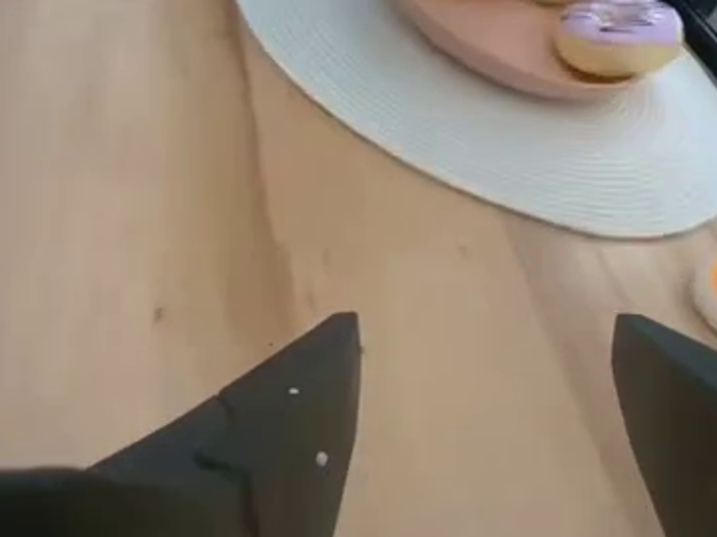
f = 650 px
[request] Quick one: lateral offset from the jaws to the white plate at (x=560, y=168)?
[reply] My estimate is 2.3 in right.
[request] Estimate how much forward motion is left before the fingertips draw level with the white plate at (x=560, y=168).
[reply] About 10.0 in, forward only.
